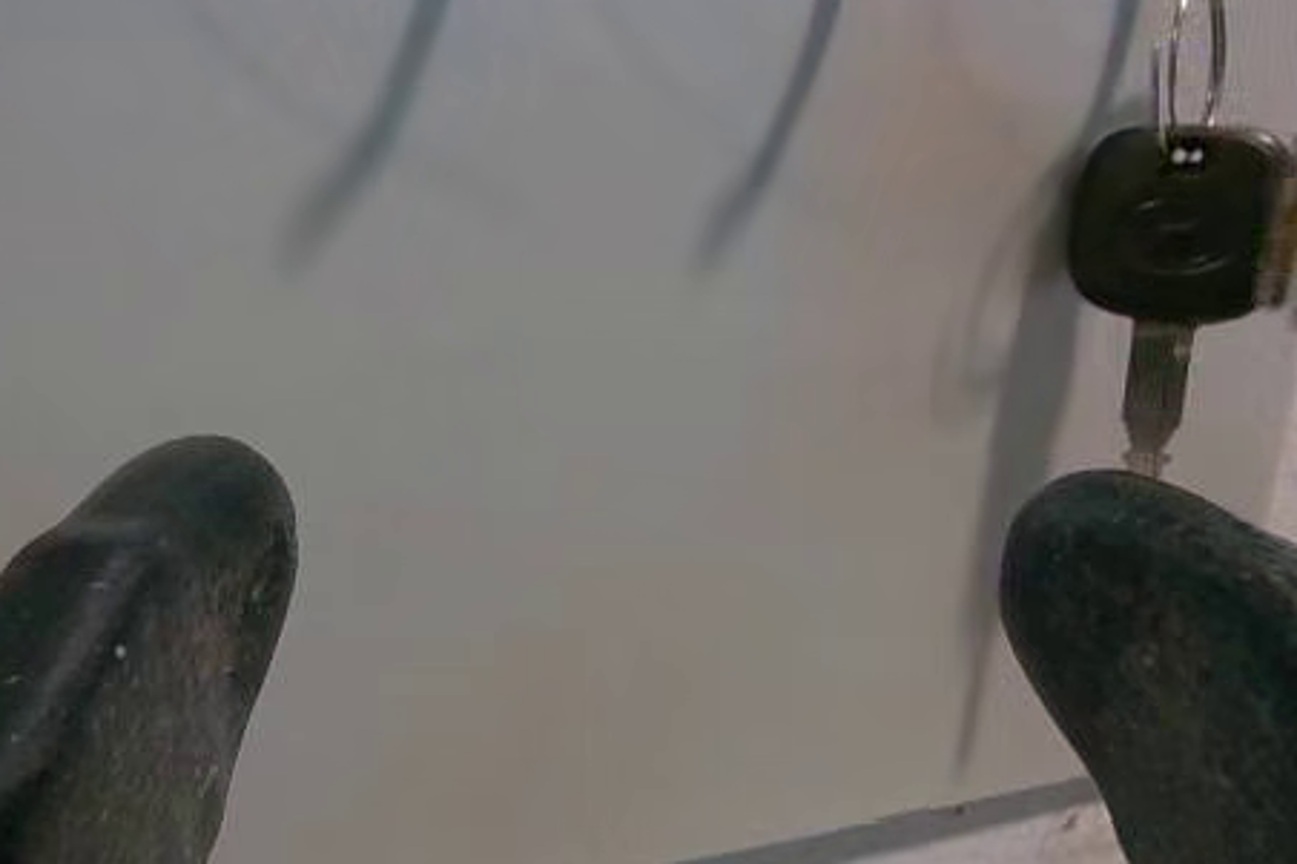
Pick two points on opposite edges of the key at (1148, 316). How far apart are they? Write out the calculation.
Actual span ≈ 5.3 cm
Edge pixels: (1122, 421), (1196, 126)
Span in pixels = √((1196 − 1122)² + (421 − 126)²) = 304 px
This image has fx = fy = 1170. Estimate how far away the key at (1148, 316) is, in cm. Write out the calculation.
Distance from the camera = focal length × actual span ÷ span in pixels = 1170 × 5.3 ÷ 304 = 20.4 cm
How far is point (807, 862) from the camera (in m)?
0.218
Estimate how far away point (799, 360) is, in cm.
18.1
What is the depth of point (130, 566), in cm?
7.2
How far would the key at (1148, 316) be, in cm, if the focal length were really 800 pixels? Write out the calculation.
Distance from the camera = focal length × actual span ÷ span in pixels = 800 × 5.3 ÷ 304 = 13.9 cm
